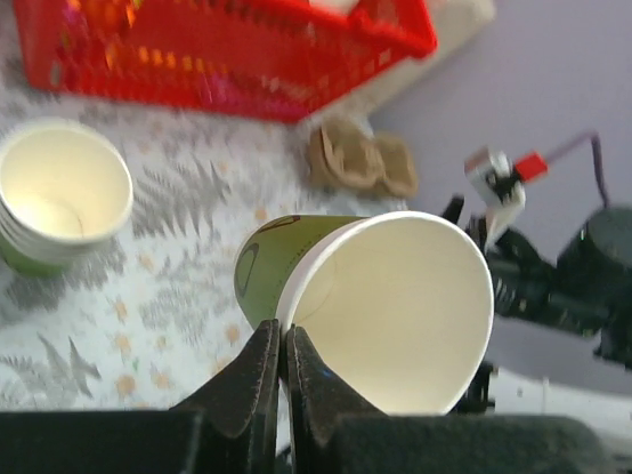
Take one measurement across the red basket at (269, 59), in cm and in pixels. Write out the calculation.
Real size: about 41.3 cm
Edges: (24, 61), (398, 61)
Size in pixels = 398 - 24 = 374 px
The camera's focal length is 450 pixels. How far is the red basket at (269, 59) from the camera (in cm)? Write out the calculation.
Distance from the camera = focal length * real size / size in pixels = 450 * 41.3 / 374 = 49.7 cm
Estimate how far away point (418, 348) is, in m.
0.192
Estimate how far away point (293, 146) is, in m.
0.693
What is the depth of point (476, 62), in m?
0.719
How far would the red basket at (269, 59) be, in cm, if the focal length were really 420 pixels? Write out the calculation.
Distance from the camera = focal length * real size / size in pixels = 420 * 41.3 / 374 = 46.4 cm
